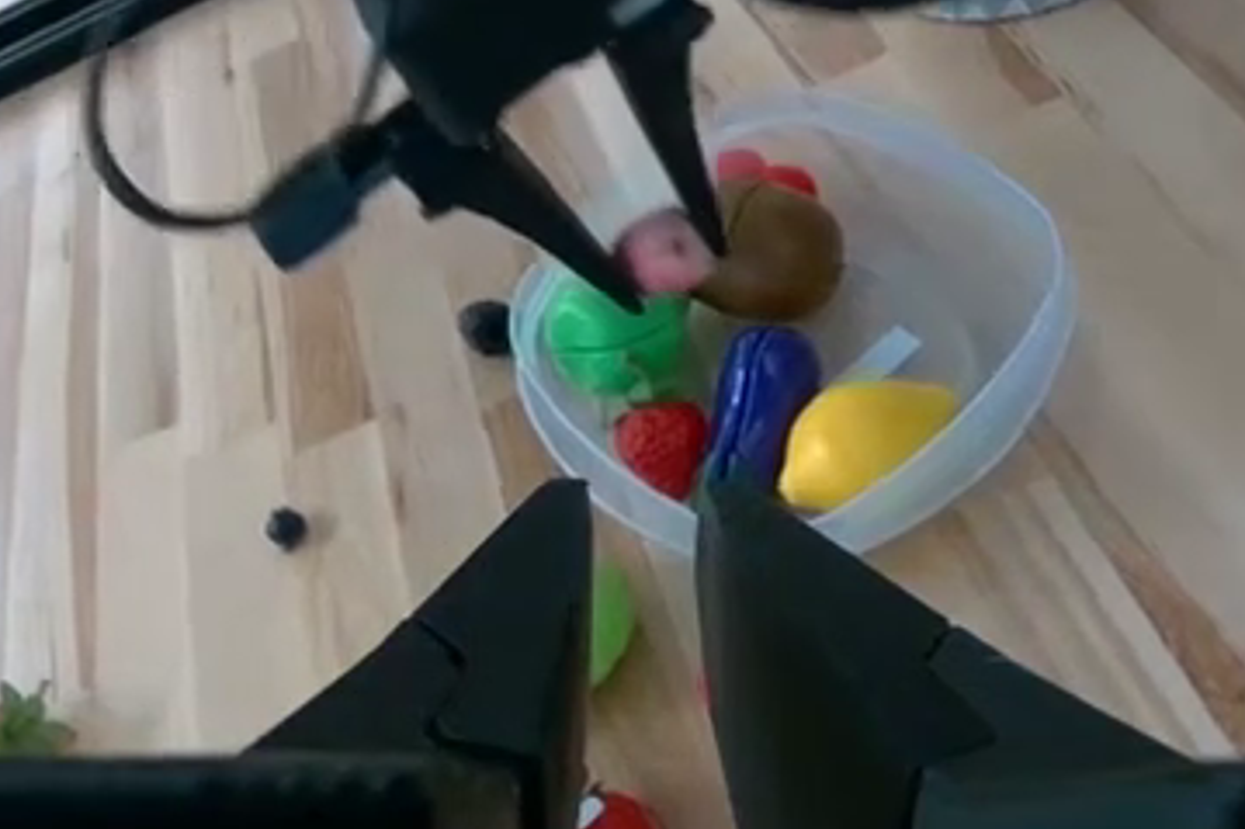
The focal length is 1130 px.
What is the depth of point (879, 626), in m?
0.075
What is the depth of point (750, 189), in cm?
39.9
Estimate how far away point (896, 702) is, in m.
0.065
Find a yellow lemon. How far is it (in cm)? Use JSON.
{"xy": [872, 421], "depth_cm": 33.0}
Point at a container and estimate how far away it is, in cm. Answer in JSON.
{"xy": [955, 261], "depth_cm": 41.5}
